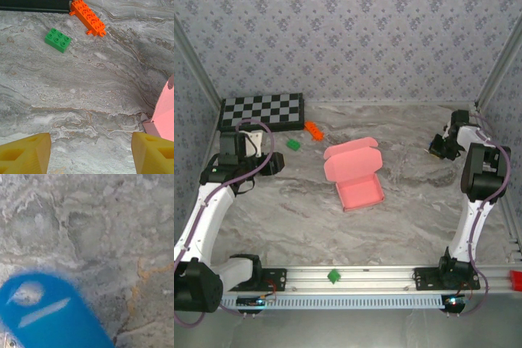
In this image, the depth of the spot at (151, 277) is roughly 8.2 cm.
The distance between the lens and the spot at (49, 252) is 9.4 cm.
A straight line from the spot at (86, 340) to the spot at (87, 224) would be 3.4 cm long.
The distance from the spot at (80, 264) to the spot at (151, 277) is 2.2 cm.
